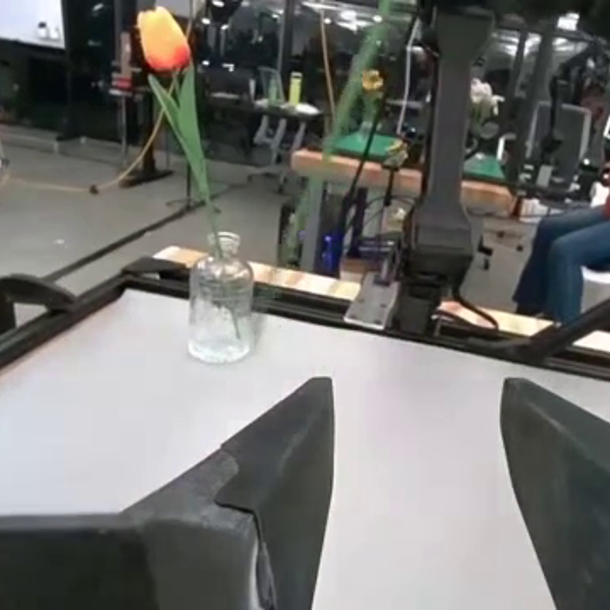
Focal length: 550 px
Estimate how far the orange tulip located at 165,44 sits to the left or right of the gripper tips. I need it in m. Return JSON. Positive means right.
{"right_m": -0.172}
wrist cam: the orange tulip located at 165,44 above or below the jaws' center line, how far
I need it in m. Return JSON. Use signs: + is down.
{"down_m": -0.106}
if the hand moves 0.18 metres straight ahead, does it still fall short of the orange tulip located at 165,44
Return JSON.
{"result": true}
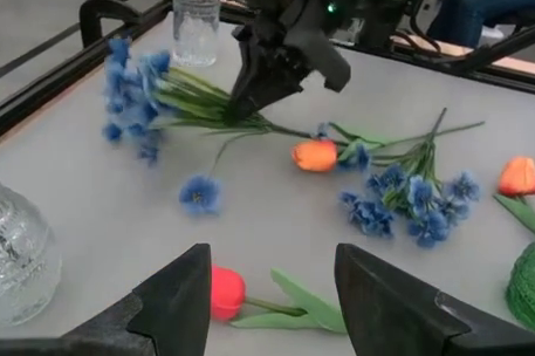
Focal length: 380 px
Estimate how far the red tulip located at 228,285 sits to the left or right of the gripper tips. I need it in m. Return JSON. Use signs: + is right.
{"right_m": -0.018}
wrist cam: the red tulip located at 228,285 above or below the jaws' center line, how far
I need it in m. Return JSON. Use signs: + is down.
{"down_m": 0.093}
if the hand moves 0.2 metres straight ahead, does it still fall short of the green leaf located at 324,312
Return JSON.
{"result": false}
